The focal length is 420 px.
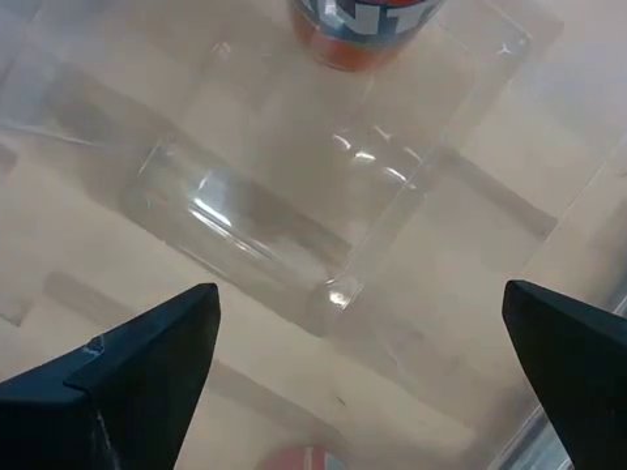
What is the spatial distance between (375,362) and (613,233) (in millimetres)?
157

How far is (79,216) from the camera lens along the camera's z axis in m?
0.236

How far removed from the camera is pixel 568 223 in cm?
23.6

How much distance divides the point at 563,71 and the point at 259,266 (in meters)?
0.197

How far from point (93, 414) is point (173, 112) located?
0.633 ft

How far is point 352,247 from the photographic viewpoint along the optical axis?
238 mm

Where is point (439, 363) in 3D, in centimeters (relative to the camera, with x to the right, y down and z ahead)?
(7.5, 7.7, 25.0)

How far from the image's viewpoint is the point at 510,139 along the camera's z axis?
0.228 metres

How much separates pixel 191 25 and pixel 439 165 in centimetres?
14.9

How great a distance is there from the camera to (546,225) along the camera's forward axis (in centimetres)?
23.6

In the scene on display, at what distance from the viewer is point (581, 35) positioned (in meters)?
0.218

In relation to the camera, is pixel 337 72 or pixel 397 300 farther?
pixel 397 300

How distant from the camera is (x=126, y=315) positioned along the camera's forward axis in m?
0.246

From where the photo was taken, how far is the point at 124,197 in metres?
0.234

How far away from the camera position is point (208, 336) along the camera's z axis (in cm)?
10.0

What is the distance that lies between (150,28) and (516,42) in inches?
7.52

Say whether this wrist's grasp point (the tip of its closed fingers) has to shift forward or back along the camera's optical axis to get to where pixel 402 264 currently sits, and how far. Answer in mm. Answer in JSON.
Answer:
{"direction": "forward", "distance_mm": 131}

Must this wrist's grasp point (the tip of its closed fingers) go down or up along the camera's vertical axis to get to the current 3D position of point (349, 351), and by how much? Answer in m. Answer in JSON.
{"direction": "down", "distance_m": 0.050}

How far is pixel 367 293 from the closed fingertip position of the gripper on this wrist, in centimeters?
13.6

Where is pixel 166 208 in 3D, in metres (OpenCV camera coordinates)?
(-0.080, -0.015, 0.235)

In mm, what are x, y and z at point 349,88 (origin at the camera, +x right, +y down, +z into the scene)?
(19, -78, 224)

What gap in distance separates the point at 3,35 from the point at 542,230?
0.305 meters

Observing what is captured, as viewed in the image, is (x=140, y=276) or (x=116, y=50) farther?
(x=140, y=276)

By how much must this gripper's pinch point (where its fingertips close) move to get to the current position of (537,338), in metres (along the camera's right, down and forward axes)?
(0.037, 0.006, -0.012)
